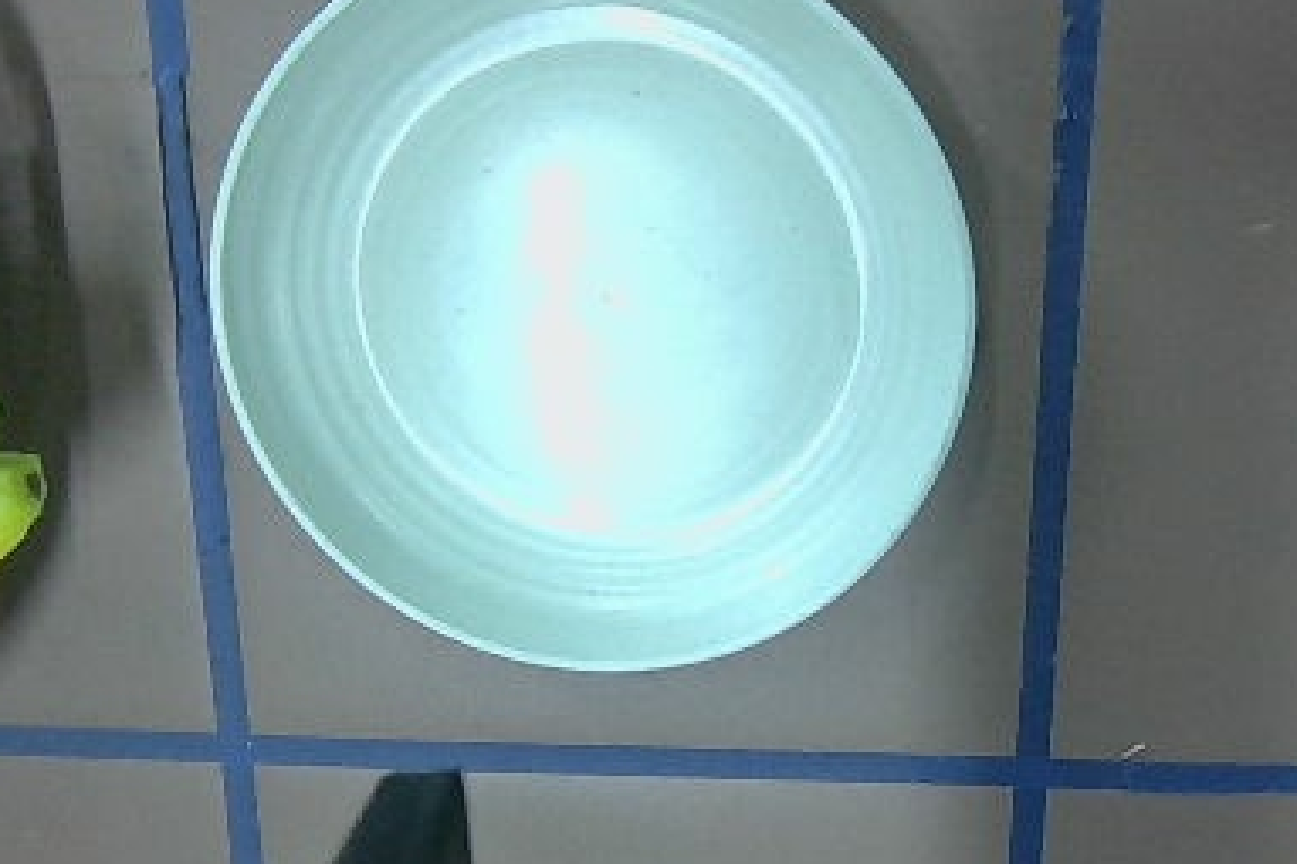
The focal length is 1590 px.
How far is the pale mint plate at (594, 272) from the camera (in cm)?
40.9
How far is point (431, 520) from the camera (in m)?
0.436
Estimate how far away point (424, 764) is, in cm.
47.3
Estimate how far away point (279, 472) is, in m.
0.418
